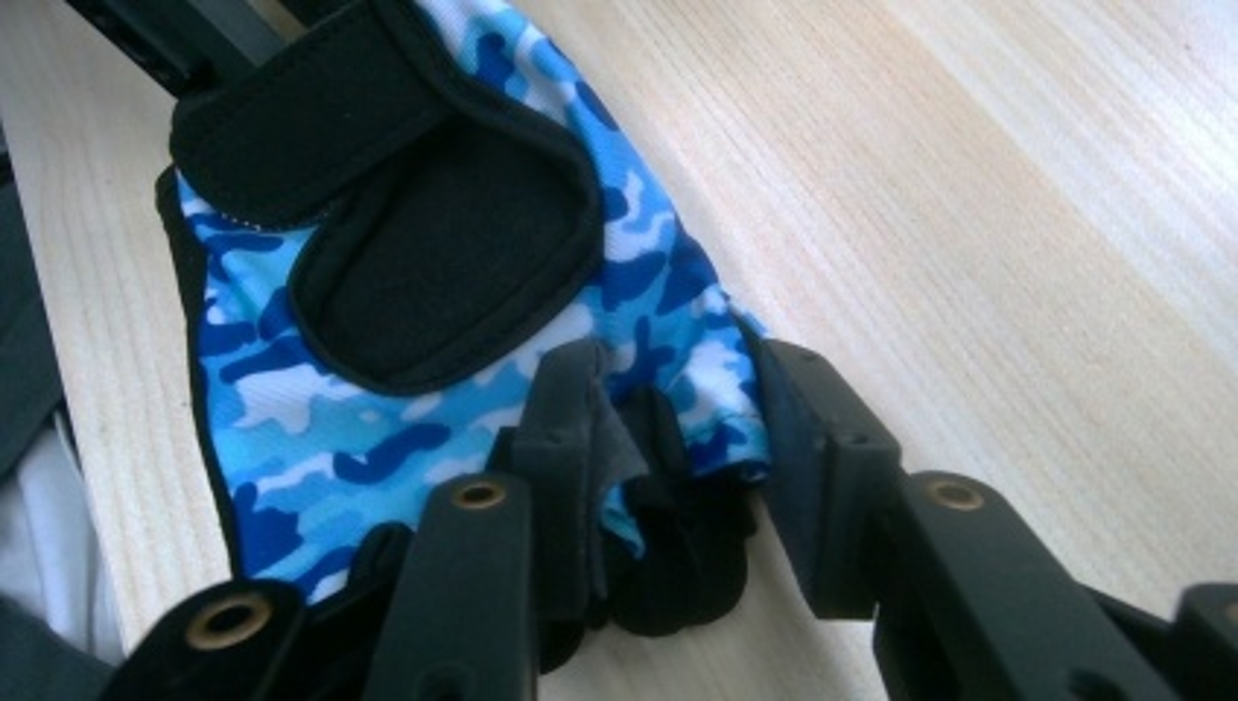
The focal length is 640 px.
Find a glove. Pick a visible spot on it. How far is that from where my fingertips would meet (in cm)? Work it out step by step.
Where the fingertips would meet: at (668, 387), depth ≈ 11.2 cm
Glove: at (439, 264), depth ≈ 9.0 cm
Forward = object depth − fingertip depth = 9.0 − 11.2 = -2.2 cm
Right of the fingertips ≈ -3.4 cm
Down from the fingertips ≈ -1.9 cm
Straight-line distance = √(forward² + right² + down²) = √((-2.2)² + (-3.4)² + (-1.9)²) = 4.5 cm
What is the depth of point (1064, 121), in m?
0.130
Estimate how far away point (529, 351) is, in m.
0.089
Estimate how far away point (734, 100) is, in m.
0.137
